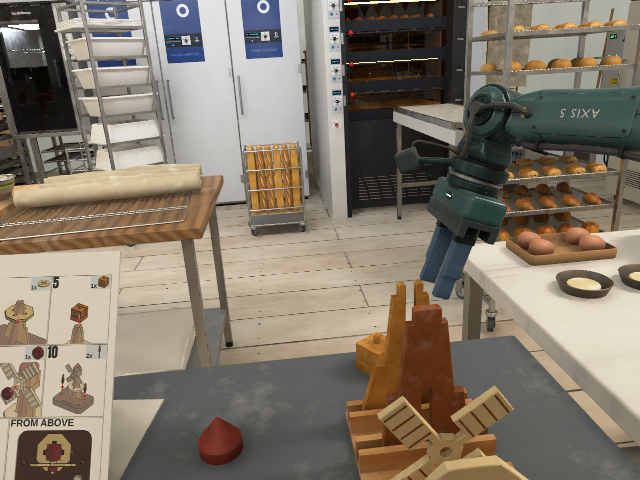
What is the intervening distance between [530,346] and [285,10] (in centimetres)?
375.8

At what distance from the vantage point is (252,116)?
16.243 feet

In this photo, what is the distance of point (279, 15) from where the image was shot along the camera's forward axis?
4.679 metres

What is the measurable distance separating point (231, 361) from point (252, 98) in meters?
3.178

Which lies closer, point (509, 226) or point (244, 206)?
point (509, 226)

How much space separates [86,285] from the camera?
639 mm

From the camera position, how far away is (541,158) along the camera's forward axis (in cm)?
264.8

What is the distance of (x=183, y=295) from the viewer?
319.5cm

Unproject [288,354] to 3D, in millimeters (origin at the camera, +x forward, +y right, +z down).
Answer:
(2464, -157, 569)

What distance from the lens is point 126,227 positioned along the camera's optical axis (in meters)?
1.629

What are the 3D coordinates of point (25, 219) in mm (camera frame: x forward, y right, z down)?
(1813, -1078, -75)

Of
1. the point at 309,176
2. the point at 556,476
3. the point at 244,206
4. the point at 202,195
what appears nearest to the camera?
the point at 556,476

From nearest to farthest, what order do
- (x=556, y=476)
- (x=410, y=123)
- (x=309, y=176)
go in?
1. (x=556, y=476)
2. (x=410, y=123)
3. (x=309, y=176)

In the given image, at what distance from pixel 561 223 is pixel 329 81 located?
231.3 centimetres

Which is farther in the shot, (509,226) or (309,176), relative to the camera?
(309,176)

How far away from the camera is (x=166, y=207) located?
186.5 cm

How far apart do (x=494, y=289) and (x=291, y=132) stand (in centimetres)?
424.7

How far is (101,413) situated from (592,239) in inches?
40.60

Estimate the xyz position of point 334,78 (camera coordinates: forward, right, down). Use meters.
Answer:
(4.181, 0.122, -1.363)

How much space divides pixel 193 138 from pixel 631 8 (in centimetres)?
408.3

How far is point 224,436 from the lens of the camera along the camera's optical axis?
0.641 metres

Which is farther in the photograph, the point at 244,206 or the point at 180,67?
the point at 244,206

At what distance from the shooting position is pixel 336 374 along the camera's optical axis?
0.812m
